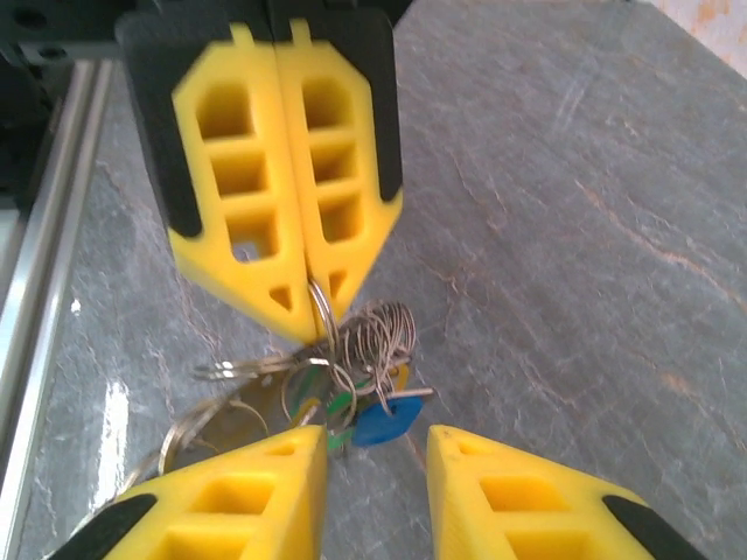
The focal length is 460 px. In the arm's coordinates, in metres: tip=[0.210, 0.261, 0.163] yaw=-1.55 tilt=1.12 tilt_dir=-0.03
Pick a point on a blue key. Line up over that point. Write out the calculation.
Blue key: at (379, 424)
Going straight down, the gripper lands at: (343, 548)
Error right in the picture: about 0.004 m
Error up in the picture: about 0.019 m
Picture right, in the arm's axes = (cos(yaw), sin(yaw)) = (cos(-1.55), sin(-1.55)) = (0.021, -1.000)
Picture up, in the arm's axes = (-sin(yaw), cos(yaw)) = (1.000, 0.021)
Move = error right * picture right + error up * picture up = 0.004 * (0.021, -1.000) + 0.019 * (1.000, 0.021) = (0.019, -0.004) m
Target = tip + move = (0.210, 0.261) + (0.019, -0.004) = (0.229, 0.257) m
Length of the move = sqrt(0.019^2 + (-0.004)^2) = 0.019 m
Lined up before the move (within 0.02 m)? 0.019 < 0.02, so yes
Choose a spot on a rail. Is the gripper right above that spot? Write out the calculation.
Rail: at (47, 175)
Going straight down, the gripper lands at: (343, 548)
Error right in the picture: about -0.229 m
Error up in the picture: about 0.233 m
Picture right, in the arm's axes = (cos(yaw), sin(yaw)) = (cos(-1.55), sin(-1.55)) = (0.021, -1.000)
Picture up, in the arm's axes = (-sin(yaw), cos(yaw)) = (1.000, 0.021)
Move = error right * picture right + error up * picture up = -0.229 * (0.021, -1.000) + 0.233 * (1.000, 0.021) = (0.228, 0.234) m
Target = tip + move = (0.210, 0.261) + (0.228, 0.234) = (0.438, 0.495) m
Length of the move = sqrt(0.228^2 + 0.234^2) = 0.327 m
Lined up (within 0.02 m)? 0.327 >= 0.02, so no
